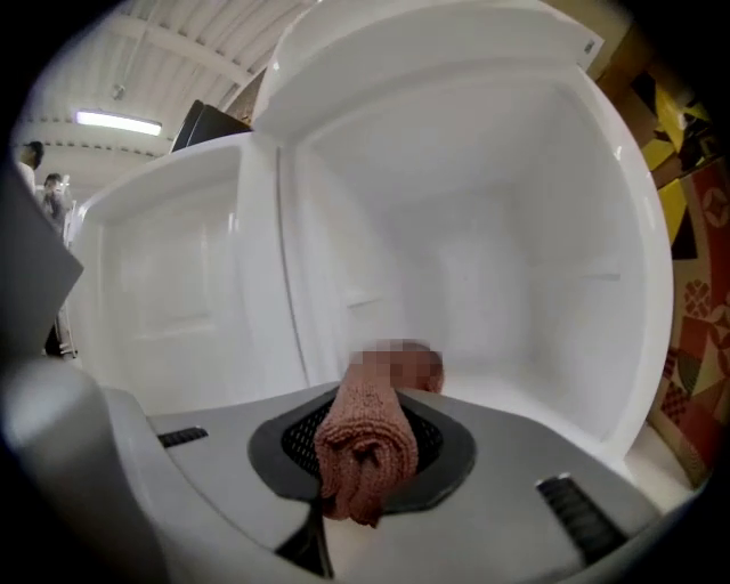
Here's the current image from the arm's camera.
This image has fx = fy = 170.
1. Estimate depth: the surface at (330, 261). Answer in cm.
roughly 14.0 cm
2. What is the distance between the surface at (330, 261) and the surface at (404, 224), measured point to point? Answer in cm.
roughly 15.9 cm
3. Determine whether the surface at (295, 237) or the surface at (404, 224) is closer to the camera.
the surface at (295, 237)
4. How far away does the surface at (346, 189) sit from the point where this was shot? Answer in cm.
roughly 16.8 cm
